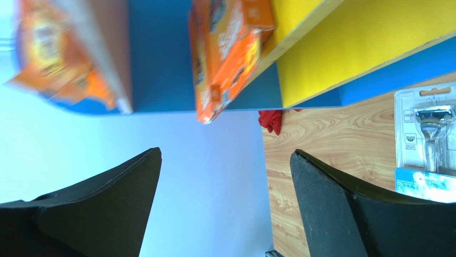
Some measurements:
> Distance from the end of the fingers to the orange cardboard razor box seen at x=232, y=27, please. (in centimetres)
11.0
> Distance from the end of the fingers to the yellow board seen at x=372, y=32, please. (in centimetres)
21.4
